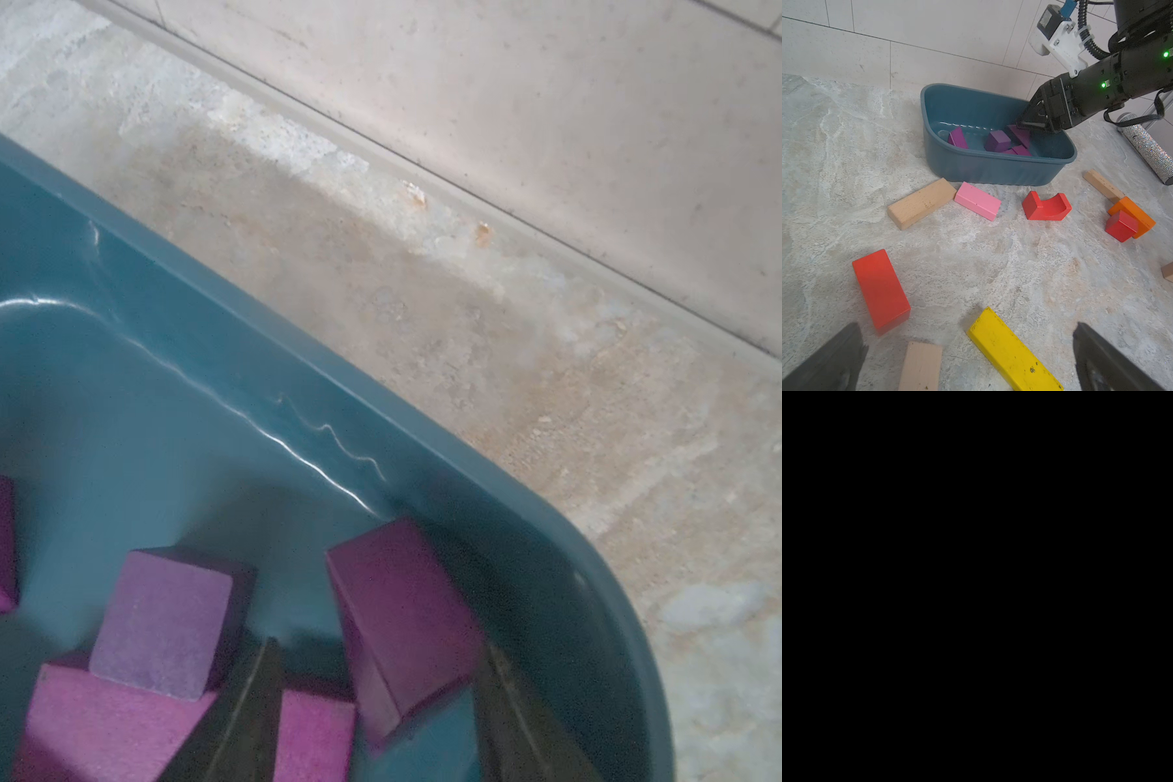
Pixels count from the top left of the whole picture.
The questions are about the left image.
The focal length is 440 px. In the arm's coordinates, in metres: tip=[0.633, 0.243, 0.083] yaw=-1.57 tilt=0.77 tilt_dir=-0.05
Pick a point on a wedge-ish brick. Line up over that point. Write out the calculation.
Wedge-ish brick: at (399, 597)
Going straight down, the gripper lands at: (378, 644)
Gap right in the picture ≈ 0.005 m
Gap up in the picture ≈ 0.010 m
Picture right, in the arm's axes = (cos(yaw), sin(yaw)) = (cos(-1.57), sin(-1.57)) = (0.001, -1.000)
Picture up, in the arm's axes = (-sin(yaw), cos(yaw)) = (1.000, 0.001)
Move = gap right · picture right + gap up · picture up = 0.005 · (0.001, -1.000) + 0.010 · (1.000, 0.001) = (0.010, -0.005) m
Goal = tip + move = (0.633, 0.243) + (0.010, -0.005) = (0.643, 0.238) m
Length of the move = √(0.010² + (-0.005)²) = 0.011 m
Lined up to begin with (within 0.02 m)? 0.011 < 0.02, so yes
